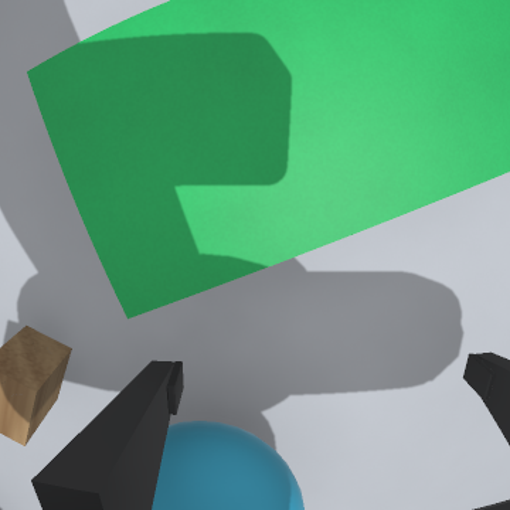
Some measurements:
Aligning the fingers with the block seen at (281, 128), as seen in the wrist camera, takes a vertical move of 7 cm up.
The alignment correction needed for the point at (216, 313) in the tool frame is 4 cm left and 2 cm up.
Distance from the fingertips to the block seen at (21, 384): 10 cm.
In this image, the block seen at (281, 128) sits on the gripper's left.
